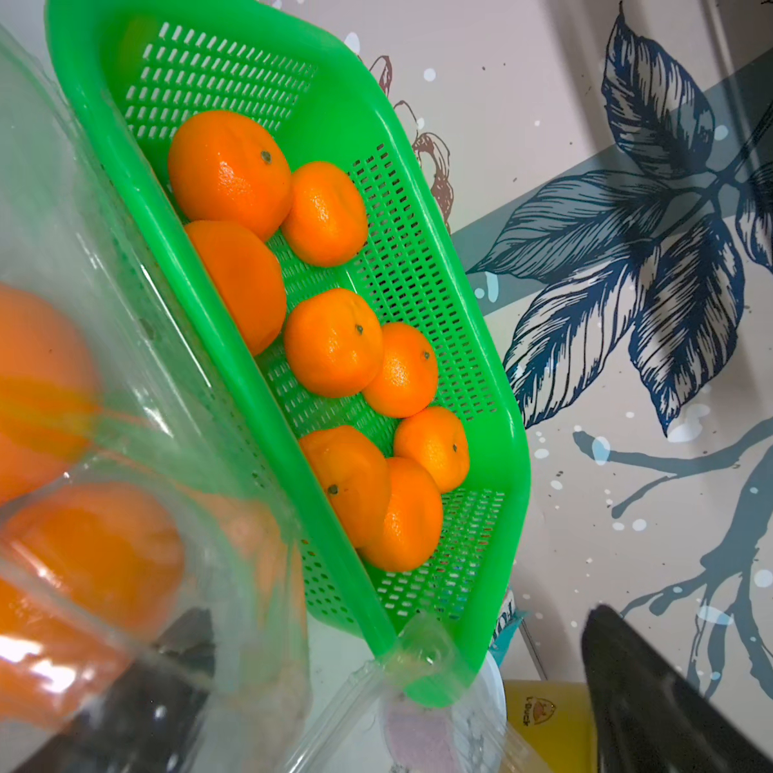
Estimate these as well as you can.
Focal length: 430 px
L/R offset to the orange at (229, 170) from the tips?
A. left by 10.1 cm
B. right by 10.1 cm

A

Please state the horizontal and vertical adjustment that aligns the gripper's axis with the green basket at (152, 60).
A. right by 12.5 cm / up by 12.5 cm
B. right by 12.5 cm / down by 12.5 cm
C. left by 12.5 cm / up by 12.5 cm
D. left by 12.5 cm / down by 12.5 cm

C

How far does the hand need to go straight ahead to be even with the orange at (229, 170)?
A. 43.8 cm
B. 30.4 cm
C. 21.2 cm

C

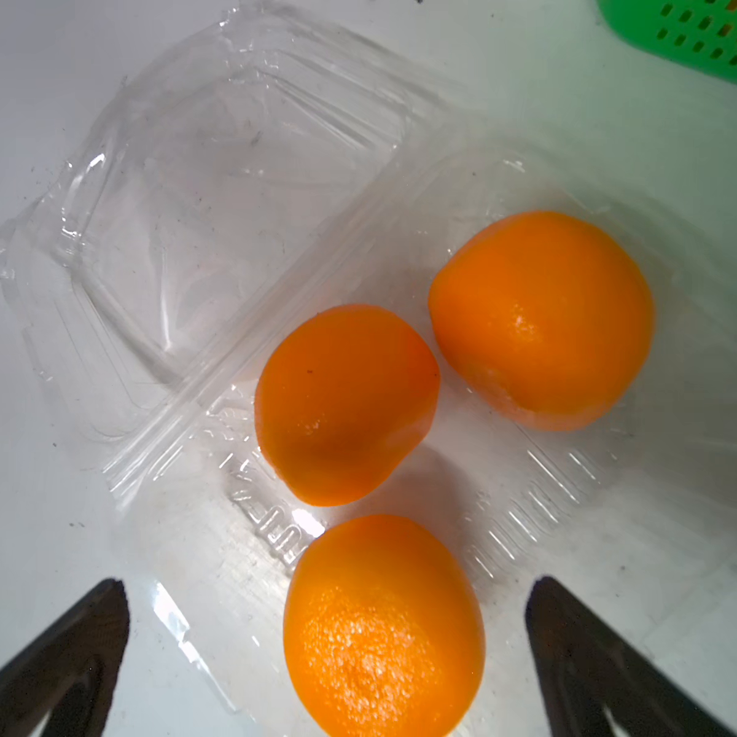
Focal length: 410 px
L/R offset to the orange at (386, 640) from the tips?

Right by 1.8 cm.

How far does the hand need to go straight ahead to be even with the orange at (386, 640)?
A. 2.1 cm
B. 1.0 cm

A

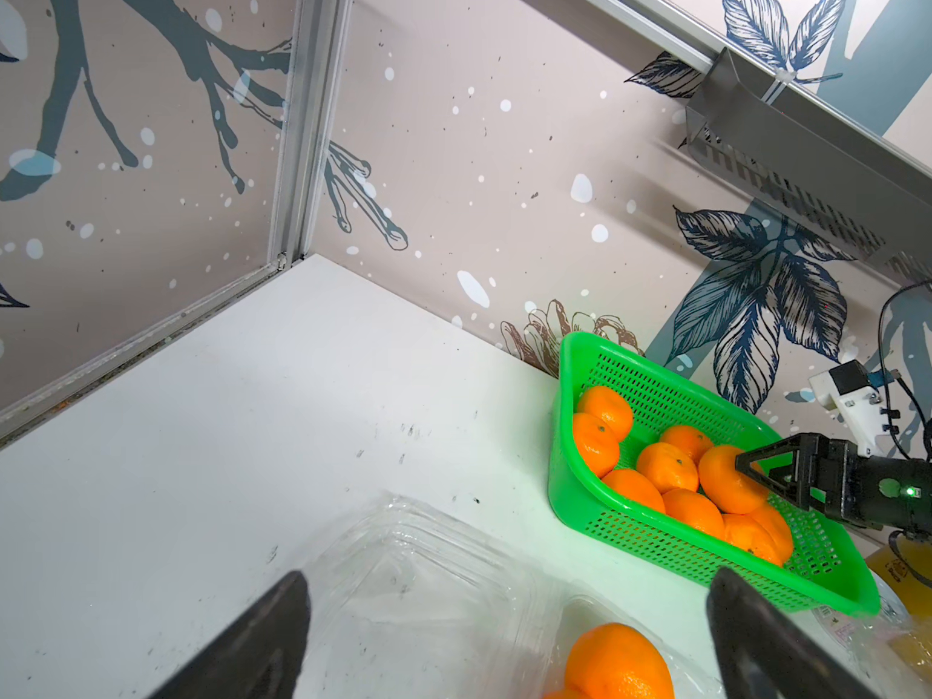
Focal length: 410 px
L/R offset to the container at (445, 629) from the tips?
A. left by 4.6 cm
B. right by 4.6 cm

A

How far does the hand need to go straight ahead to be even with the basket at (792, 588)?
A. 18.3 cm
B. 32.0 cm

A

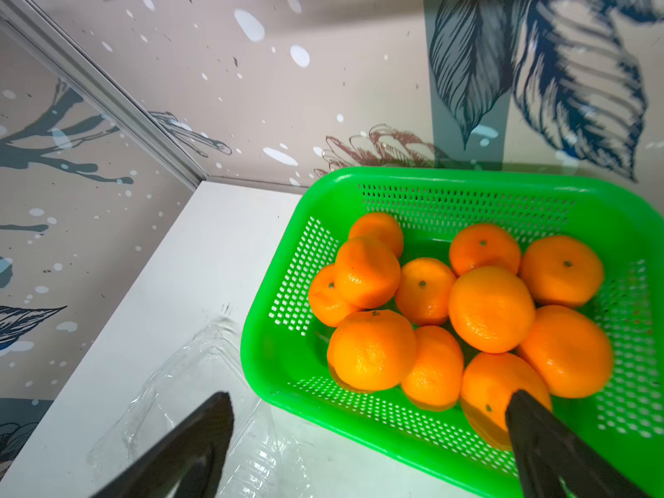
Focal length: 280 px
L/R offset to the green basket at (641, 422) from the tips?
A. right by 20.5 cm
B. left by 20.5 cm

A

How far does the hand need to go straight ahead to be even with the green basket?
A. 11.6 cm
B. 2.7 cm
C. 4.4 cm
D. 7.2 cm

D

